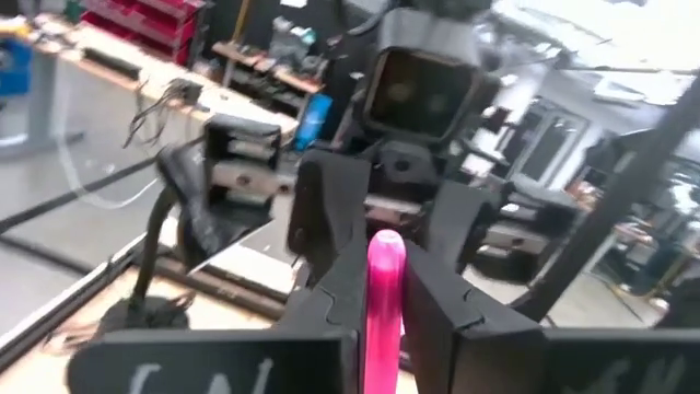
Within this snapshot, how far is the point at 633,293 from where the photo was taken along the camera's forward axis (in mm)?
4469

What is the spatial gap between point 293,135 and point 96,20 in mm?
3376

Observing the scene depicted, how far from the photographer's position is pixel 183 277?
0.669 m

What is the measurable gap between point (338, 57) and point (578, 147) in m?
3.556

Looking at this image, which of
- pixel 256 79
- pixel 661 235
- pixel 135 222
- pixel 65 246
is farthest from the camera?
pixel 661 235

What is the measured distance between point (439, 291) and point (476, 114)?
0.396 feet

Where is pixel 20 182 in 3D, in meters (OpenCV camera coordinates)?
(-1.856, -0.100, 1.955)

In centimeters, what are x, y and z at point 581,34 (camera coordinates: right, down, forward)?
(279.4, -202.6, 428.4)

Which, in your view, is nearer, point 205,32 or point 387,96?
point 387,96

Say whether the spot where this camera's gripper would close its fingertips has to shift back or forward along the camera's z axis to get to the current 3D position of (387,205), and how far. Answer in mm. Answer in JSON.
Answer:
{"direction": "forward", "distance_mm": 66}

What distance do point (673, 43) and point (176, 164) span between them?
5.518m

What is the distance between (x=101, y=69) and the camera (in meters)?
1.714

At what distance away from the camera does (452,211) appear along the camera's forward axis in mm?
156

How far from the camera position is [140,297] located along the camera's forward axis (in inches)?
21.28

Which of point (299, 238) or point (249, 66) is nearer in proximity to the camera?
point (299, 238)

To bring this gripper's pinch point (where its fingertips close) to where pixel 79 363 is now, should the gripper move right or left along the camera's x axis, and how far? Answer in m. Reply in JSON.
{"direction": "left", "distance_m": 0.038}

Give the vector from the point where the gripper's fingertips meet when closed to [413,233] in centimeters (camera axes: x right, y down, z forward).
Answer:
(2.0, -0.3, 6.5)

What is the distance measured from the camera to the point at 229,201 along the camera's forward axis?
19.0 centimetres

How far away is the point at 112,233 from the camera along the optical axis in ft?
6.241

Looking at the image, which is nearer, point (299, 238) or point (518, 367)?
point (518, 367)

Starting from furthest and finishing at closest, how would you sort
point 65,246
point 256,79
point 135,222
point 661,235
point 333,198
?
point 661,235
point 256,79
point 135,222
point 65,246
point 333,198

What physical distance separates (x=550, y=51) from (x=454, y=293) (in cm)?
548.5

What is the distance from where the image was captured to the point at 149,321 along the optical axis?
527mm

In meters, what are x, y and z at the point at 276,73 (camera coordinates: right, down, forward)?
(-0.845, -1.390, 3.889)

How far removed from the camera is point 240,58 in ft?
12.973

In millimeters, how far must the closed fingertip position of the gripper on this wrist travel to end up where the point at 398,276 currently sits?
17

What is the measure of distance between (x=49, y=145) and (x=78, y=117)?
64.9cm
